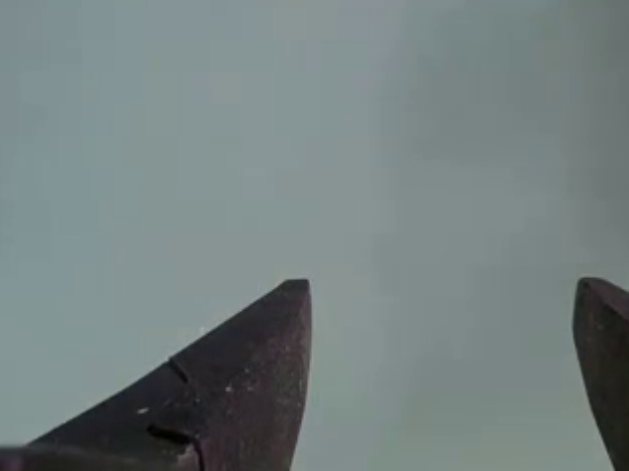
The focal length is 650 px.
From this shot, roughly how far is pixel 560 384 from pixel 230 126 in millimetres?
190

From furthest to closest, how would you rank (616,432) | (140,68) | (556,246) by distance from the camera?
(140,68), (556,246), (616,432)

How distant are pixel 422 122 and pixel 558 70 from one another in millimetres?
72

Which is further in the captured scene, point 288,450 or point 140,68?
point 140,68

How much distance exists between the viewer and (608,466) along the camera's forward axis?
0.871 feet

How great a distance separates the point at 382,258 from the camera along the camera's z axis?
11.54 inches

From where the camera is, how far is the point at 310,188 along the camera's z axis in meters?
0.303

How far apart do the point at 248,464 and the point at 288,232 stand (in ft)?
0.740

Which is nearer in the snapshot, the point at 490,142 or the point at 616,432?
the point at 616,432

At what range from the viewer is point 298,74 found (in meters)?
0.313

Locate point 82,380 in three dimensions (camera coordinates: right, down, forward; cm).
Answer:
(-9.9, 6.2, 30.0)

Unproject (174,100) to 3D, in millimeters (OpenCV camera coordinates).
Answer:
(-65, -64, 318)

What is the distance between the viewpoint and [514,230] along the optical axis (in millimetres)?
288

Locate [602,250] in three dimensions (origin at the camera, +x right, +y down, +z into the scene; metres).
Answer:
(0.131, 0.007, 0.282)

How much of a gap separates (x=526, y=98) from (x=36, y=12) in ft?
0.797

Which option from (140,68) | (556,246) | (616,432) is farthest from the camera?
(140,68)

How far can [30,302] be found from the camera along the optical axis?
0.309 metres

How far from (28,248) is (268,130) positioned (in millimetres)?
120

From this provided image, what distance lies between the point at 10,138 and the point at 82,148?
0.114 ft

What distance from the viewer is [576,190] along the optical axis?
0.945 ft

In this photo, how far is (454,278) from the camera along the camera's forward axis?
288mm

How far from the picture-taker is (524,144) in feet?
0.967

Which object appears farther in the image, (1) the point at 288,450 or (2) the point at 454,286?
(2) the point at 454,286
